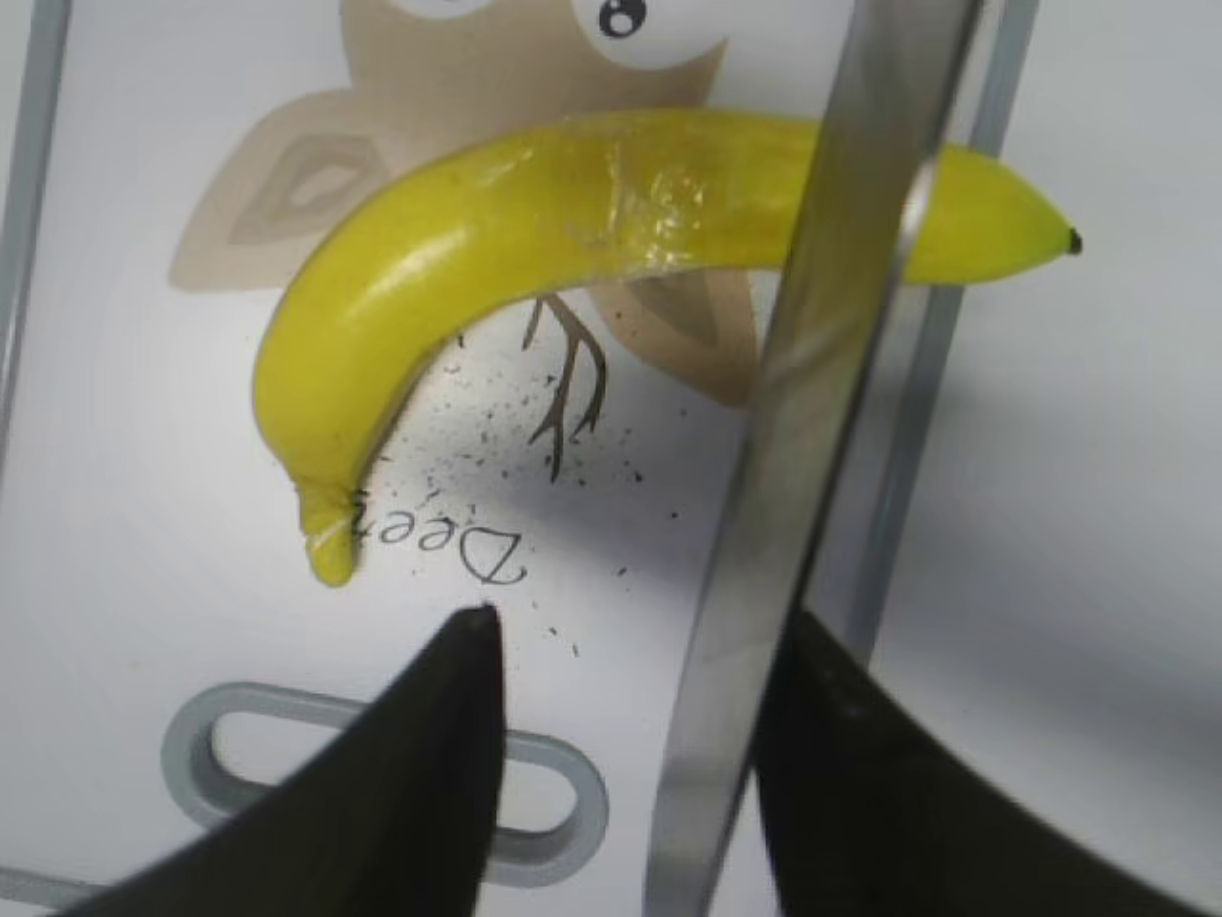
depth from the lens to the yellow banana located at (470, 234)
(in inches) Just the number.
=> 7.5
